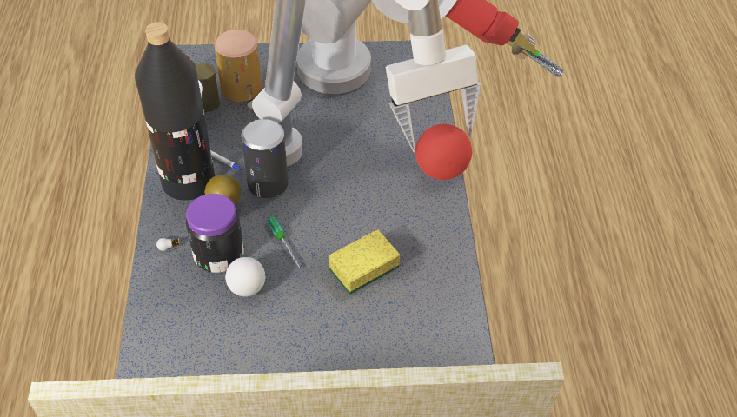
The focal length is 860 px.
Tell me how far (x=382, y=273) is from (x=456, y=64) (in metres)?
0.333

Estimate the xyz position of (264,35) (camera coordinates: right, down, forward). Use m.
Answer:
(-0.326, -0.544, 2.699)

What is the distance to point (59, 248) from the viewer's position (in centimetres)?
215.2

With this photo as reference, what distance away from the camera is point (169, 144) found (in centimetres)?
129.0

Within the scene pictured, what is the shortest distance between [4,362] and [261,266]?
99.2 cm

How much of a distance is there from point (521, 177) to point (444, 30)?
0.646 m

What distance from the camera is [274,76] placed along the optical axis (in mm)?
1295

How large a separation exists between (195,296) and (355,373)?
17.74 inches

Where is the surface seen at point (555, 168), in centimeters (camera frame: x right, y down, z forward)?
(51.4, -11.1, 236.1)

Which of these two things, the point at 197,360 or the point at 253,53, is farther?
the point at 253,53

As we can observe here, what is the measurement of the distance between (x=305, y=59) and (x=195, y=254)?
1.530ft

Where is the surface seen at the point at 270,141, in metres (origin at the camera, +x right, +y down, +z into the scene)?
(-0.149, -0.102, 1.308)

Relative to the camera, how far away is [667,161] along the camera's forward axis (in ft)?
7.831

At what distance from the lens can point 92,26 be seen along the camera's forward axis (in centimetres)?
270.8

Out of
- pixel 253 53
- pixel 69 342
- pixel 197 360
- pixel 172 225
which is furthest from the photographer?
pixel 69 342

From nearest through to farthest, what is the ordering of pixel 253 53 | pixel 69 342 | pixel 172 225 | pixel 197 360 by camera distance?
pixel 197 360
pixel 172 225
pixel 253 53
pixel 69 342

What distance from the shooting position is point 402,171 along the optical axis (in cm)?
143.9

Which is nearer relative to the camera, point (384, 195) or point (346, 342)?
point (346, 342)

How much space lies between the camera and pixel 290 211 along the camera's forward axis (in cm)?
137.9

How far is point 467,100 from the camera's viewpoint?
1215 mm

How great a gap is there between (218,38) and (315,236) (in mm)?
402

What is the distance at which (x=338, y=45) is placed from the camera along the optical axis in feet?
4.931
